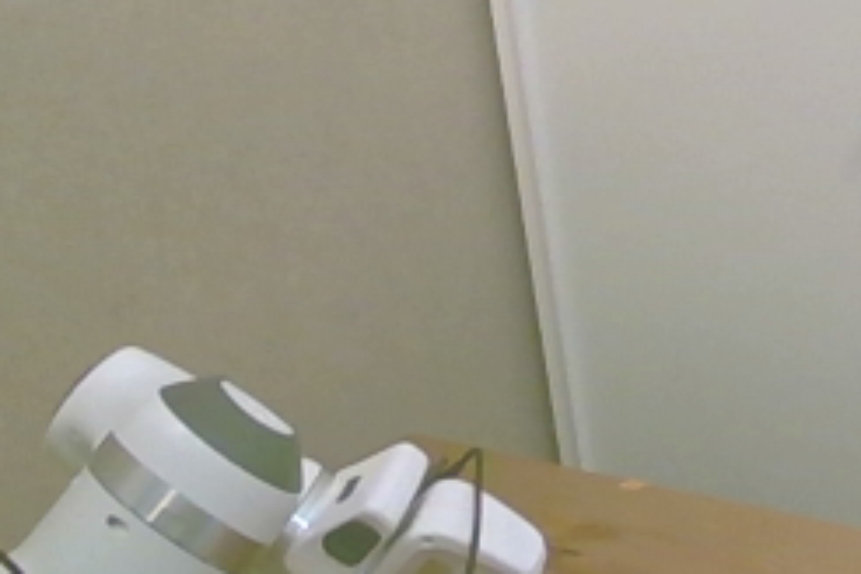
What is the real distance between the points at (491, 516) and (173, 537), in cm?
17.6
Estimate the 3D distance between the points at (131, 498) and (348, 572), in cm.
14.0
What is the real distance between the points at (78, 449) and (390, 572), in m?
0.18
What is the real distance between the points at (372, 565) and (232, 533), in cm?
10.7
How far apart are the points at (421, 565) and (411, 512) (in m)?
0.04
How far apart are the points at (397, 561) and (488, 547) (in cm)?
5.3
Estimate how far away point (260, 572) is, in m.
0.74
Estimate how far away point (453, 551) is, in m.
0.73
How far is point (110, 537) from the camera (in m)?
0.63
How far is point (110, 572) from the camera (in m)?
0.63
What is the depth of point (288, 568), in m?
0.73
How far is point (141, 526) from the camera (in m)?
0.63
